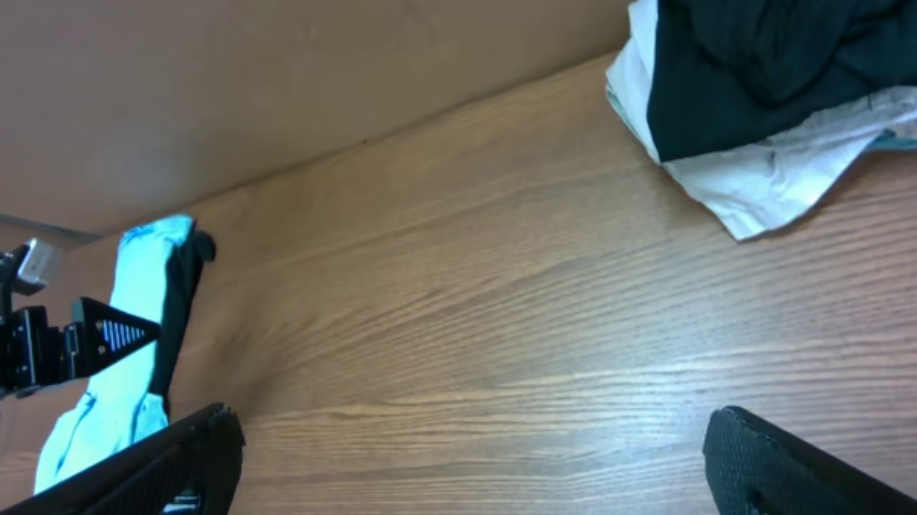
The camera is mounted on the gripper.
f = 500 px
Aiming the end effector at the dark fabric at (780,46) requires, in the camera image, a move up.
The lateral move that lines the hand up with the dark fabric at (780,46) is 221mm right.
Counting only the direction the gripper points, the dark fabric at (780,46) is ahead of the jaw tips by 314mm.
